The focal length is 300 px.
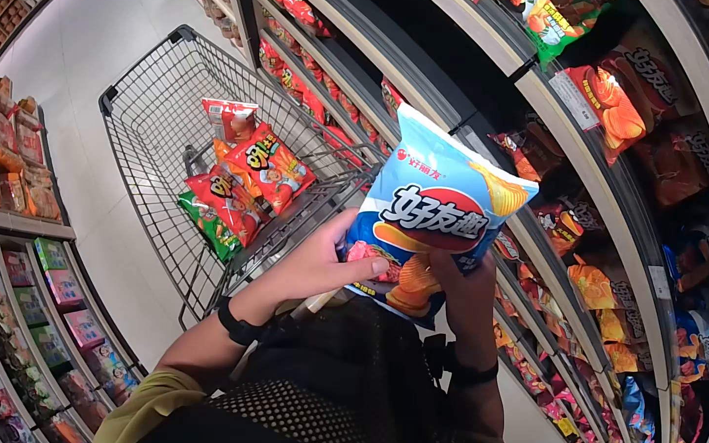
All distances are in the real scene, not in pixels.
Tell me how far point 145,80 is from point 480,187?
3.172 feet

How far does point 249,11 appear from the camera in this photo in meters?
0.943

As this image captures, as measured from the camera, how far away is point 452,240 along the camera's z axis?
0.296 metres

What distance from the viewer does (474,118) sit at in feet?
2.036

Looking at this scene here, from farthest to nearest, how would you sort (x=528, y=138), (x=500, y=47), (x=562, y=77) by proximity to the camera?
(x=528, y=138) > (x=500, y=47) > (x=562, y=77)

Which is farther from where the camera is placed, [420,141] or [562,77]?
[562,77]

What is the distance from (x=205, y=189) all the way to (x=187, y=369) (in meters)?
0.511

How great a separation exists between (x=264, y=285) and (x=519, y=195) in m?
0.291

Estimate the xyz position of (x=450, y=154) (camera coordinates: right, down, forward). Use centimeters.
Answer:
(9.5, -6.4, 28.1)

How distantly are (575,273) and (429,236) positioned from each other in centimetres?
55.1

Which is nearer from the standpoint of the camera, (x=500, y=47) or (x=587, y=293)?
(x=500, y=47)

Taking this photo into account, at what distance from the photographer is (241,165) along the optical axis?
0.785 metres

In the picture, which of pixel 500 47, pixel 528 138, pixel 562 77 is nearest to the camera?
pixel 562 77

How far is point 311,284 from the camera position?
0.320 metres

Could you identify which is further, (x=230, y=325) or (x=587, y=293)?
(x=587, y=293)

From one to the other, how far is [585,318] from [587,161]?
545 millimetres

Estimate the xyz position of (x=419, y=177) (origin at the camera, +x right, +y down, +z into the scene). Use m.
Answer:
(0.061, -0.041, 0.279)

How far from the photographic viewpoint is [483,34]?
348 millimetres

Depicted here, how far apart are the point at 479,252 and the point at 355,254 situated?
0.446ft

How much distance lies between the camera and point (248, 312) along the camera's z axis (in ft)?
1.064

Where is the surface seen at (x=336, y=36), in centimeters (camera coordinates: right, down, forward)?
(-6.0, -58.4, 83.0)

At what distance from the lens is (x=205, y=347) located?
310 millimetres

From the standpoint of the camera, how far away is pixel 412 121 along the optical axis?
0.280 meters
